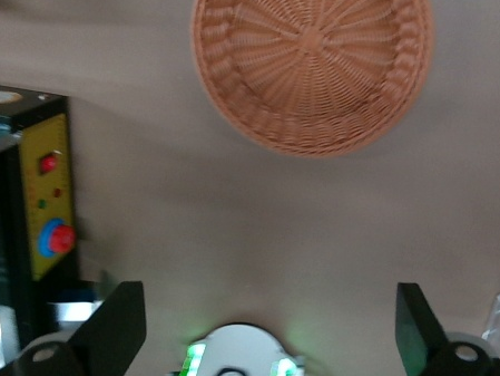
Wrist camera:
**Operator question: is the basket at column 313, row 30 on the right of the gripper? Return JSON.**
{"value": true}

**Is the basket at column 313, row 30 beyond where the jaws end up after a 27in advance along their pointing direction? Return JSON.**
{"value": false}

